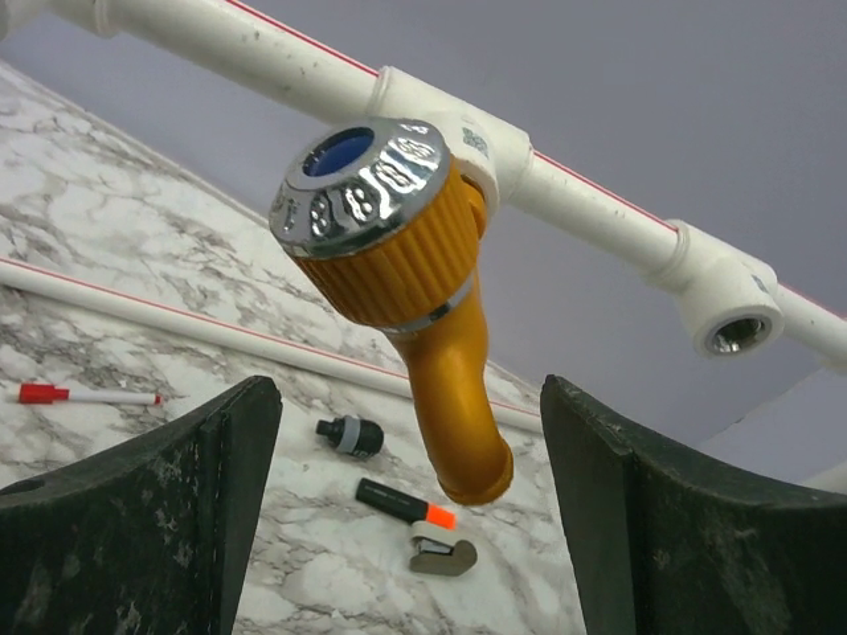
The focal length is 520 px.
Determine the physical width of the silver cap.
About 1.5 inches, judging by the image.
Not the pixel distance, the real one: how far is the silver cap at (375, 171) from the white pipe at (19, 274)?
approx 20.2 inches
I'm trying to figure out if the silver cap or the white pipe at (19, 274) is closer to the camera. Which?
The silver cap is closer.
